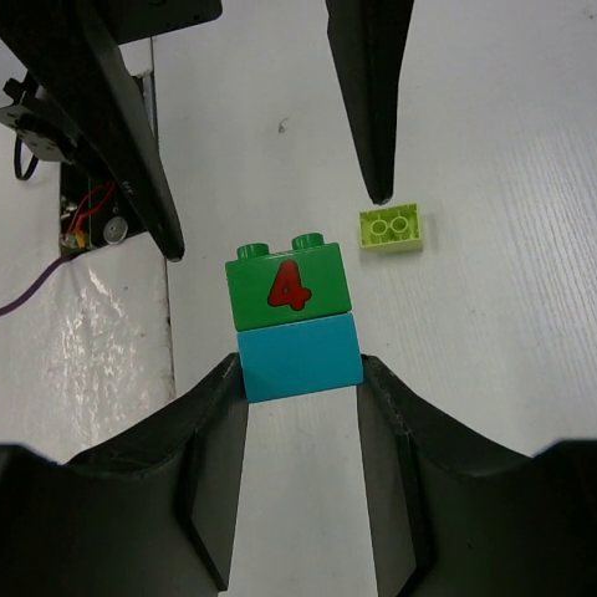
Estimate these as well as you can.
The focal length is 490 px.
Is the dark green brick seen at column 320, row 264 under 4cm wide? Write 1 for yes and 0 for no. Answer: 1
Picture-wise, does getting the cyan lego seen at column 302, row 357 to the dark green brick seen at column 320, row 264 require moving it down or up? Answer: up
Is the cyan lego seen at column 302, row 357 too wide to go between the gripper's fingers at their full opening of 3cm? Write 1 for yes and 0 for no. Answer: 0
